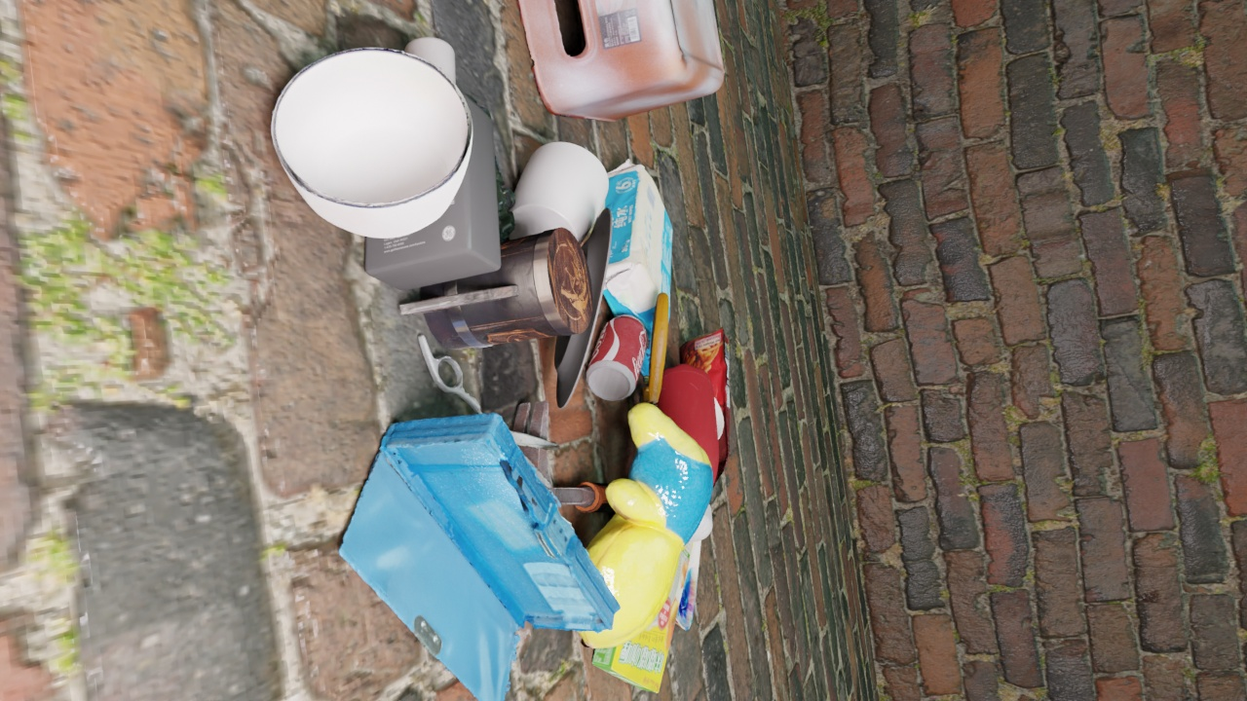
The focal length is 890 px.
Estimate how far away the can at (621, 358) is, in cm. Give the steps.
Endpoints: (635, 317), (602, 399)
Real span ≈ 9.5 cm
Apparent span = √((635 − 602)² + (399 − 317)²) = 88 px
Distance from the camera = focal length × real span ÷ apparent span = 890 × 9.5 ÷ 88 = 96.1 cm
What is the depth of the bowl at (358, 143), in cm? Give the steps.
Endpoints: (272, 140), (472, 140)
Real span ≈ 12.4 cm
Apparent span = 472 − 272 = 200 px
Distance from the camera = focal length × real span ÷ apparent span = 890 × 12.4 ÷ 200 = 55.2 cm
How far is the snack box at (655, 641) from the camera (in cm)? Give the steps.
Endpoints: (689, 544), (648, 692)
Real span ≈ 16.0 cm
Apparent span = √((689 − 648)² + (692 − 544)²) = 154 px
Distance from the camera = focal length × real span ÷ apparent span = 890 × 16.0 ÷ 154 = 92.5 cm
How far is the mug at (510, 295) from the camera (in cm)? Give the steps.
Endpoints: (400, 306), (590, 280)
Real span ≈ 14.3 cm
Apparent span = √((590 − 400)² + (306 − 280)²) = 192 px
Distance from the camera = focal length × real span ÷ apparent span = 890 × 14.3 ÷ 192 = 66.3 cm
